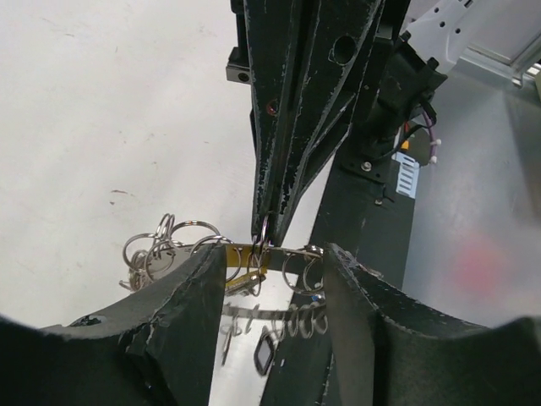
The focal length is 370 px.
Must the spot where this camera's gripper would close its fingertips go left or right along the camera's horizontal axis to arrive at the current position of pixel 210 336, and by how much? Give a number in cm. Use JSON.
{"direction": "left", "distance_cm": 2.1}

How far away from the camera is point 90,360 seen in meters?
0.05

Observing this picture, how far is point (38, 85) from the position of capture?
476 mm

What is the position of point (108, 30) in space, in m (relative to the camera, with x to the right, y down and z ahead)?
(-0.235, -0.251, 0.536)

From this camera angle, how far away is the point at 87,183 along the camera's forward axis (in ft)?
1.43

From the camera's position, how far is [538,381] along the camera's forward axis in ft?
0.11

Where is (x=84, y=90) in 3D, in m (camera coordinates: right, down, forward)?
(-0.244, -0.147, 0.486)

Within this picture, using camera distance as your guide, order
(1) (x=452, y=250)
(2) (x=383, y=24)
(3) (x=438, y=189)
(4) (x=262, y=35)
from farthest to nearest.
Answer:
1. (3) (x=438, y=189)
2. (1) (x=452, y=250)
3. (2) (x=383, y=24)
4. (4) (x=262, y=35)

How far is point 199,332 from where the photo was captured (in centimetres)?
10.5

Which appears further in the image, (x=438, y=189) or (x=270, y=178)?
(x=438, y=189)

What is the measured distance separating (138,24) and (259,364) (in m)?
0.50

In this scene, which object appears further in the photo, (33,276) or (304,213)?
(304,213)

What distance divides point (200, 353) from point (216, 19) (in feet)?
1.94

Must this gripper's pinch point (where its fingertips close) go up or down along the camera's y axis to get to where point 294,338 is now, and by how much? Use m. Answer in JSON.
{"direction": "down", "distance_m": 0.130}

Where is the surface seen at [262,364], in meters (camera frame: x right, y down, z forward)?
(-0.008, 0.170, 0.385)

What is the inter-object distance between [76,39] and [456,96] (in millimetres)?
609

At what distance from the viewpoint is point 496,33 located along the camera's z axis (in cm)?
64.5

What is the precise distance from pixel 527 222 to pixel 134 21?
664 mm

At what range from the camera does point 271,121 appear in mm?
144

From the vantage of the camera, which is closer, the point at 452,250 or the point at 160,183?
the point at 160,183

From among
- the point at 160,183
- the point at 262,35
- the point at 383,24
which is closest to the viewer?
the point at 262,35

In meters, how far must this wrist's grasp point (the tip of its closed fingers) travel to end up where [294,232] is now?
0.31

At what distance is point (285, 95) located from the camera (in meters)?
0.14

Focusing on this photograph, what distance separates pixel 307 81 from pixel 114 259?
342 mm

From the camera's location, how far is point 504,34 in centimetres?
64.4

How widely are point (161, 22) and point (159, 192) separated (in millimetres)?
288

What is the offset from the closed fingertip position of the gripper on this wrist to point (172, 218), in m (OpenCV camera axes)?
(-0.113, -0.002, 0.276)
